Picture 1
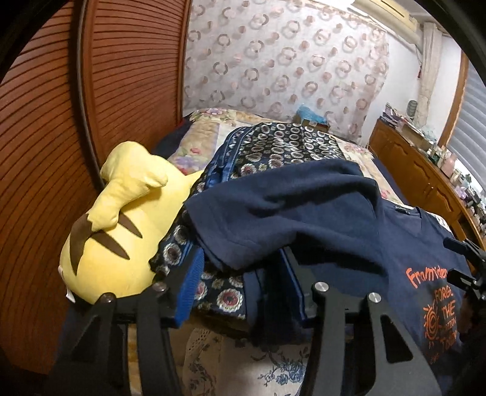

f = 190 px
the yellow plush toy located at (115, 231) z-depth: 27 centimeters.
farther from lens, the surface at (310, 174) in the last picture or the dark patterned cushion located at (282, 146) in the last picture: The dark patterned cushion located at (282, 146) in the last picture.
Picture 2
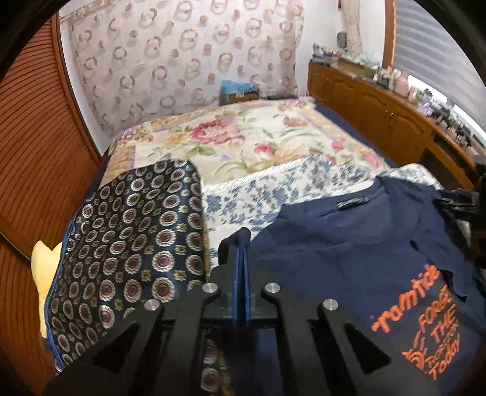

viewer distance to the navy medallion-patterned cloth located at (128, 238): 13 centimeters.
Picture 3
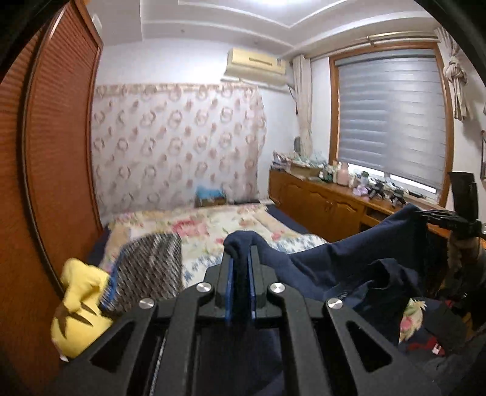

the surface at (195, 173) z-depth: 220 centimeters.
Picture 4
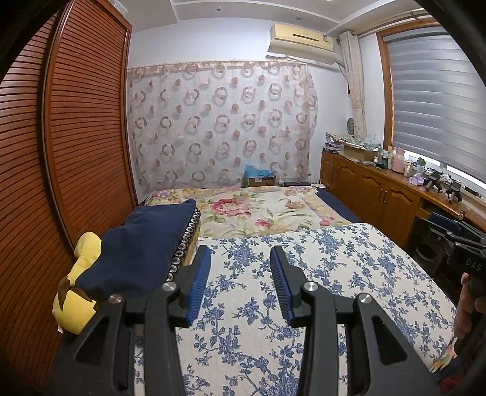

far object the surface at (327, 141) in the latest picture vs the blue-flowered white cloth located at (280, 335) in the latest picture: The surface at (327, 141) in the latest picture.
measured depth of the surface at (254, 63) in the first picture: 147 centimeters.
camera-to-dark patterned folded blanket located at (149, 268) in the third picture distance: 36 centimeters.
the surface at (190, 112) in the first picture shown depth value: 185 centimeters.
